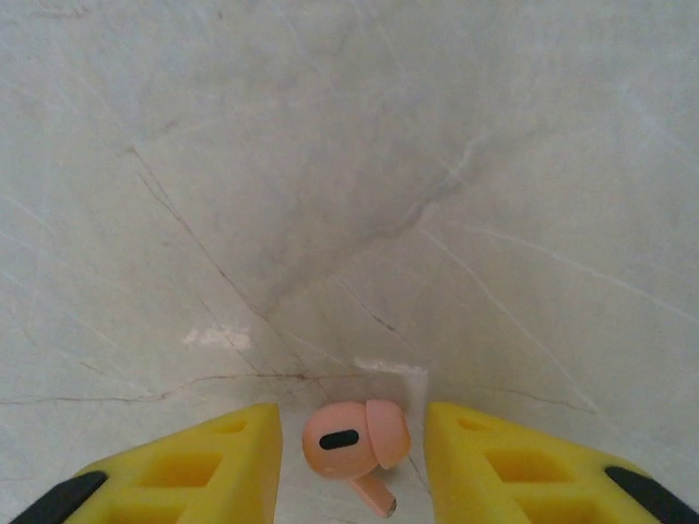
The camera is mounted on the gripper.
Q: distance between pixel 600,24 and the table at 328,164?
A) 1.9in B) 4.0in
A
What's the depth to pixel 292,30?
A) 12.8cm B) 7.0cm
B
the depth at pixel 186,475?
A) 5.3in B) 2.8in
B
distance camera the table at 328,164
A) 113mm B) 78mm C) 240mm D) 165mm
B
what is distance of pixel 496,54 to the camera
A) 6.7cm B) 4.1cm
A
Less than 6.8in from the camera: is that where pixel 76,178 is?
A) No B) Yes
B
